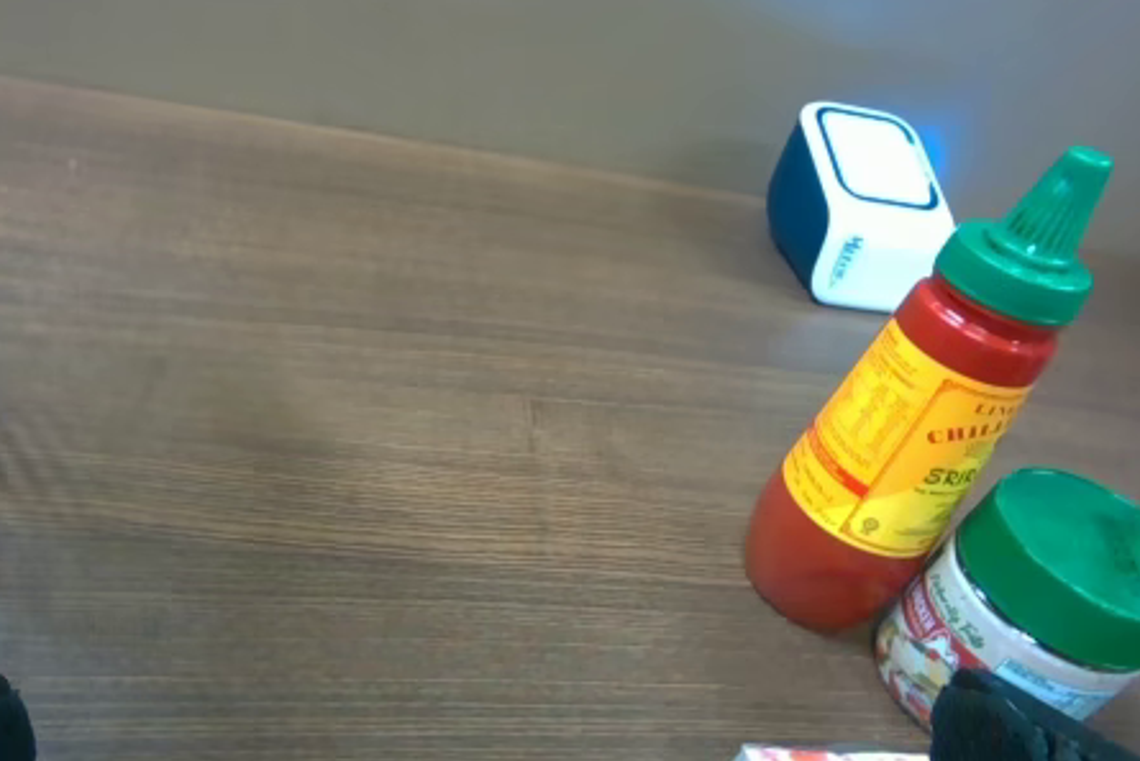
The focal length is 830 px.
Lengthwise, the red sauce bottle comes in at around 17.8 cm.
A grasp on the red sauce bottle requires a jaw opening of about 4.7 cm.
